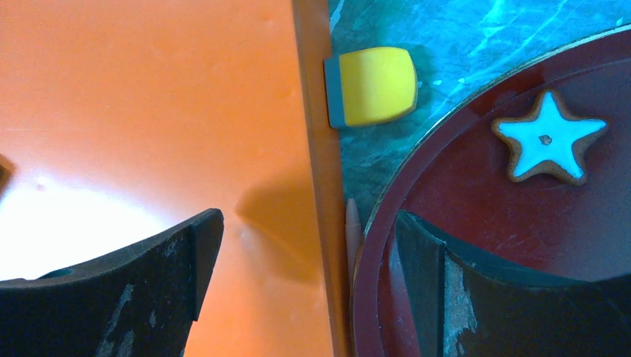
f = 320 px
- the small yellow block at (x=377, y=74) depth estimate: 184 mm
- range to the star at (x=548, y=137) from gripper tips: 125 mm
- depth at the dark red plate at (x=551, y=224): 171 mm
- lateral move to align with the small yellow block at (x=377, y=74): Right: 37 mm
